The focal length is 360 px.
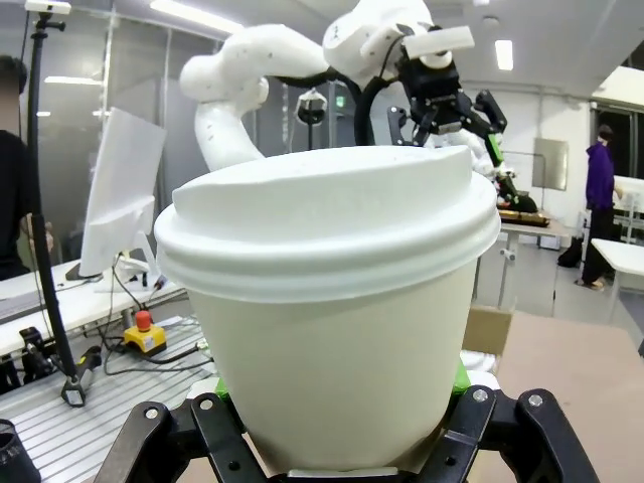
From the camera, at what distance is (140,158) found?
3.038 feet

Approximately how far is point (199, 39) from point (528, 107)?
513.5cm

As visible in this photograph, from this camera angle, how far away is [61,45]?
1847 millimetres

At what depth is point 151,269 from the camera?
3.223ft

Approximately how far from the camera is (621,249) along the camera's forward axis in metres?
1.32

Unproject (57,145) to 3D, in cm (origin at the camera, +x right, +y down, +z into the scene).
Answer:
(-187.5, -73.4, 204.3)

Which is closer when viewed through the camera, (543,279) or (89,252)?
(89,252)

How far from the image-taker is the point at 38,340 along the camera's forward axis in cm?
60.5

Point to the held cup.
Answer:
(332, 302)

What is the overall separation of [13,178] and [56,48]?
1596 millimetres

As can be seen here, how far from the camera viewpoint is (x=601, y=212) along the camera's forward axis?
314.3cm

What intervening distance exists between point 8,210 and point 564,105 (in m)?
6.82

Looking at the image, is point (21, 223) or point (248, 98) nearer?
point (248, 98)

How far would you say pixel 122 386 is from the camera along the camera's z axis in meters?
0.64

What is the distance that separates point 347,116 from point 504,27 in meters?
3.58

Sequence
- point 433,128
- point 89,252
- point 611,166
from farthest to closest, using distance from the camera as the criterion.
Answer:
point 611,166, point 89,252, point 433,128

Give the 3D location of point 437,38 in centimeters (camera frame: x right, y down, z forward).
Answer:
(12.7, -23.2, 34.5)

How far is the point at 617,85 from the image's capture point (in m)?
4.06
